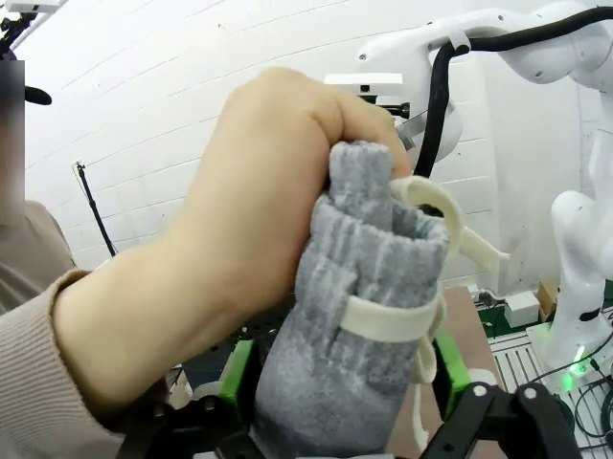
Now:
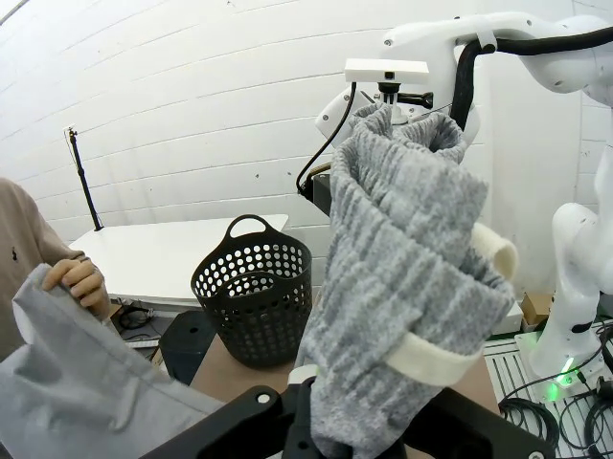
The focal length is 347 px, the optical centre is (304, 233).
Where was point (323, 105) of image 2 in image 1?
hidden
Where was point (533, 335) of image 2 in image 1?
[544, 326]
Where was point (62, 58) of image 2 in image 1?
[63, 94]
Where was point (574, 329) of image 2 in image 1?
[581, 317]
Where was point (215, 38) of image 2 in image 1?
[210, 62]
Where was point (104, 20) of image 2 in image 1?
[100, 53]
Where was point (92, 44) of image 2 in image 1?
[91, 78]
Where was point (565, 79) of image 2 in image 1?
[545, 69]
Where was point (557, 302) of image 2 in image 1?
[563, 292]
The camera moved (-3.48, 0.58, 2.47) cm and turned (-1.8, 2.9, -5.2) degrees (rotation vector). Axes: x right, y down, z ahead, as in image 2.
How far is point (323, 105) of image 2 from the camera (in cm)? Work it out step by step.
In image 1: hidden, so can't triangulate
Depth by eye ≈ 163.9 cm
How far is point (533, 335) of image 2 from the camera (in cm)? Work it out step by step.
In image 1: (544, 326)
Lens distortion: too large to triangulate
Depth by eye ≈ 77.1 cm
